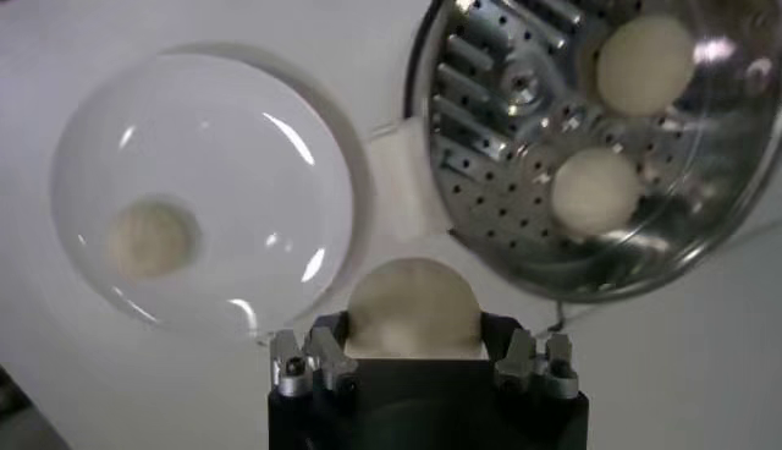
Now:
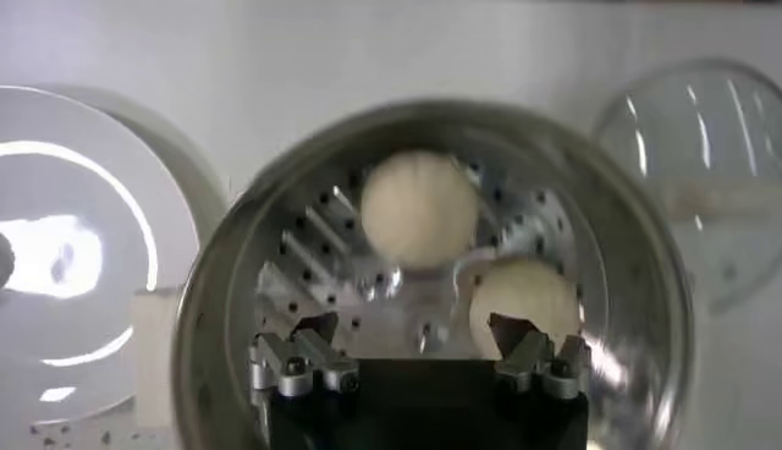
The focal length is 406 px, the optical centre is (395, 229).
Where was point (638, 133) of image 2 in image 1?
out of view
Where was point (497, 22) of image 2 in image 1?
out of view
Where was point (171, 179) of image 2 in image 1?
[290, 94]
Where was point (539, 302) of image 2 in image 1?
[662, 42]
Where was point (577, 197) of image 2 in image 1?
out of view
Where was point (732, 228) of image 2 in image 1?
out of view
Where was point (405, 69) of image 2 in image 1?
out of view
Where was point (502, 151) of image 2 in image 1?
out of view
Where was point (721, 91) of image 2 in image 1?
out of view
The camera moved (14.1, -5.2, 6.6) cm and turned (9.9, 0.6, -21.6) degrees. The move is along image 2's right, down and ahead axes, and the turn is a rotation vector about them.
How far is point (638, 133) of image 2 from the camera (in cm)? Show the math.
Same point in image 1: out of view, so can't triangulate
Estimated depth ≈ 45.0 cm
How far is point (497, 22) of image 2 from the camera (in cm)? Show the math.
Same point in image 1: out of view, so can't triangulate
Estimated depth ≈ 42.2 cm
